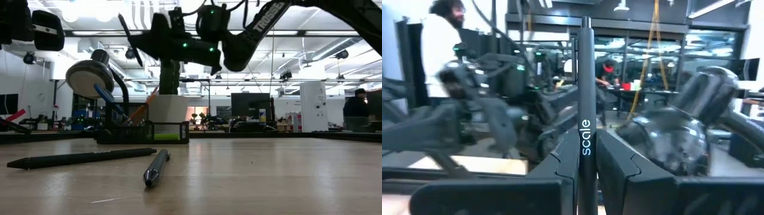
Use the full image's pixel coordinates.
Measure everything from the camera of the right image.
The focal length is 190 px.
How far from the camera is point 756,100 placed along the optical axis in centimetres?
278.1

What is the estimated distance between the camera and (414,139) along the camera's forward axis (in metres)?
0.21

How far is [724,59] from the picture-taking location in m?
4.51

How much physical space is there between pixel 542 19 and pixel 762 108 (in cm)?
437.7

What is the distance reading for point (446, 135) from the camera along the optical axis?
22.6 cm

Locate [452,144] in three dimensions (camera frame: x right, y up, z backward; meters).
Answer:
(-0.141, -0.046, -0.228)

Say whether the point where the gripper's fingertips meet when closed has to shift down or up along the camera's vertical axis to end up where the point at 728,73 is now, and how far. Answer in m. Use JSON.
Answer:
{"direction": "up", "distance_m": 0.059}

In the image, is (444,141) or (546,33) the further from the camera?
(546,33)

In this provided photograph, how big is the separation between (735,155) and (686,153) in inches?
131.06

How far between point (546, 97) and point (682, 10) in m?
5.18

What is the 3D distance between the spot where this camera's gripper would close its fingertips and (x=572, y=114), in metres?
0.36

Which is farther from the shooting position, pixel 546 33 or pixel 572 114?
pixel 546 33

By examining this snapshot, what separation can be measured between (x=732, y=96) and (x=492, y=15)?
1620mm

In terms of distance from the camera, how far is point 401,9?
10.647 feet

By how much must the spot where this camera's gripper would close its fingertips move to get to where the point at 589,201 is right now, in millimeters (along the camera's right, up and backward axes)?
(-3, -27, 18)

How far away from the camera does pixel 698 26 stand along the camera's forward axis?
14.466 feet

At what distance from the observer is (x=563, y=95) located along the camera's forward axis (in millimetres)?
433

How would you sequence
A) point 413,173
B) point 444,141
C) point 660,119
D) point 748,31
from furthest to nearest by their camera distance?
point 748,31, point 413,173, point 660,119, point 444,141

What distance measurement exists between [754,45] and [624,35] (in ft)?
8.83

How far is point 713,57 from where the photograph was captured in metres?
4.53

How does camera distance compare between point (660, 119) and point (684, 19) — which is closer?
point (660, 119)

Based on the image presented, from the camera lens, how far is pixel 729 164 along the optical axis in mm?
2507

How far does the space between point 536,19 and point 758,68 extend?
4.23 meters

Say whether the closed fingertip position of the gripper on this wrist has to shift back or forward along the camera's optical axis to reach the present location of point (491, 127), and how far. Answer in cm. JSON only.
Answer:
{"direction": "forward", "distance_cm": 10.8}

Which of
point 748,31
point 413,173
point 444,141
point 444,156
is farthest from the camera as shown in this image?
point 748,31

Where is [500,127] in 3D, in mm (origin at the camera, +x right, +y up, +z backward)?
(-82, -25, -223)

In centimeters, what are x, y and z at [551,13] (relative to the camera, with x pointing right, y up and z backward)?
(-48.1, 214.4, -447.1)
